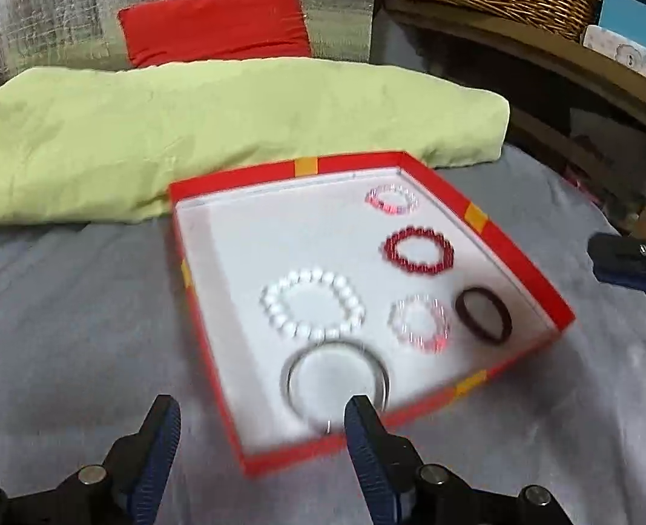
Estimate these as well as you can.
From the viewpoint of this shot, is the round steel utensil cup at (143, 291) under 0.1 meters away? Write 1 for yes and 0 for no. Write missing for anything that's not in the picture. missing
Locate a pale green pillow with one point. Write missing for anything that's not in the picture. (163, 152)
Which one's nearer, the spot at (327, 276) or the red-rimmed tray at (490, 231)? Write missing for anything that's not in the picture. The spot at (327, 276), I think.
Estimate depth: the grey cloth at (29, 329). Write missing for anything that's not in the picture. It's 0.217 meters away.
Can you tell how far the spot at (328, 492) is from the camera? It's about 0.169 meters away.
